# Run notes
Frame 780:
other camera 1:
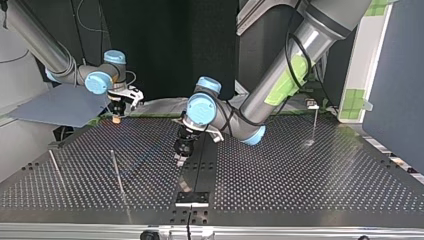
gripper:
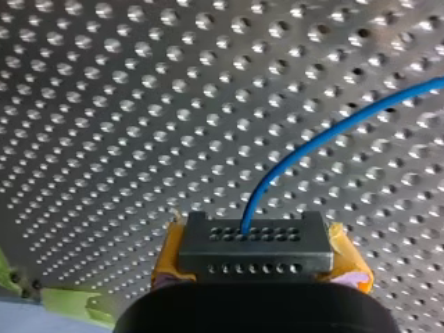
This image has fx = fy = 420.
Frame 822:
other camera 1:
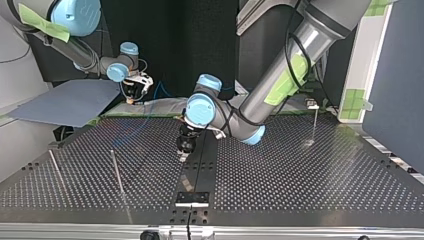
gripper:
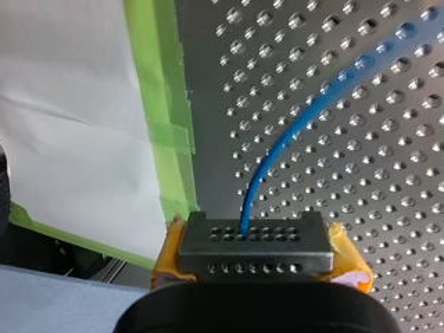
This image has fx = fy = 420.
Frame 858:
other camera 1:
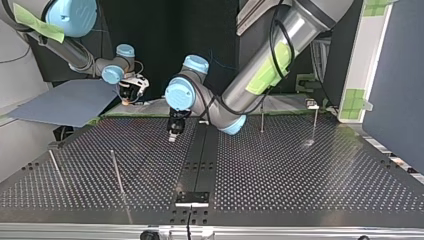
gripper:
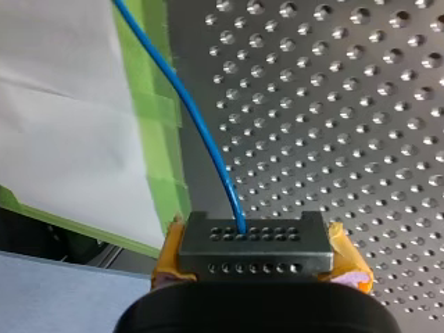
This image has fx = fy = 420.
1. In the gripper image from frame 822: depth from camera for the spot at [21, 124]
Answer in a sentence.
Seen from the camera, the spot at [21, 124] lies at a depth of 47.1 cm.
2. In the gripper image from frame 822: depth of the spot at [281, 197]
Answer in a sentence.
Looking through the camera, the spot at [281, 197] is about 33.9 cm away.
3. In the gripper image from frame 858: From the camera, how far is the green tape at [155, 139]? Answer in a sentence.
Measured from the camera, the green tape at [155, 139] is 35.9 cm away.
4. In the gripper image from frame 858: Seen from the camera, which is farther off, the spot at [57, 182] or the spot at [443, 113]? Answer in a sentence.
Checking the spot at [57, 182] against the spot at [443, 113], the farther from the camera turns out to be the spot at [57, 182].
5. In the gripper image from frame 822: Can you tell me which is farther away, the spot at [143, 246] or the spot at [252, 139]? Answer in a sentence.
When the spot at [143, 246] and the spot at [252, 139] are compared by camera distance, the farther is the spot at [143, 246].
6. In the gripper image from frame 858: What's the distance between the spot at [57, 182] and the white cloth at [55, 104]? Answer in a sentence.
A string stretched from the spot at [57, 182] to the white cloth at [55, 104] would measure 12.4 cm.
